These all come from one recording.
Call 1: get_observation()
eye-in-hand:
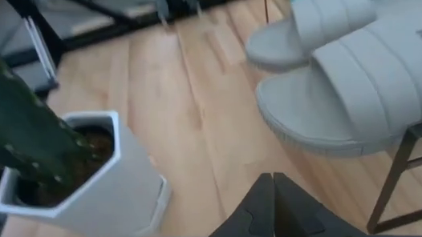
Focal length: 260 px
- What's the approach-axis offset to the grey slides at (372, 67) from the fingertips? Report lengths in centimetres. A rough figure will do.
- 9 centimetres.
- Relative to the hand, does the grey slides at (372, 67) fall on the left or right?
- Right.
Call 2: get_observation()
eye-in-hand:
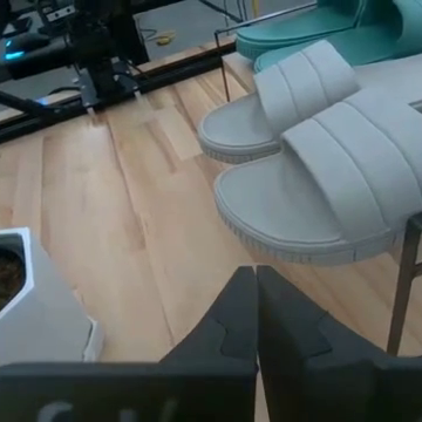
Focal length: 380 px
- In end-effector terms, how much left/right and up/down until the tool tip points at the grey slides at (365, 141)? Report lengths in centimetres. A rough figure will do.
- 7 centimetres right, 2 centimetres up.
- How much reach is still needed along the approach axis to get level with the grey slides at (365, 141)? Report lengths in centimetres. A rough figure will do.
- 12 centimetres.
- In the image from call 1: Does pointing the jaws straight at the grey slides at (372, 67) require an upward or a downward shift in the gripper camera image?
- Up.
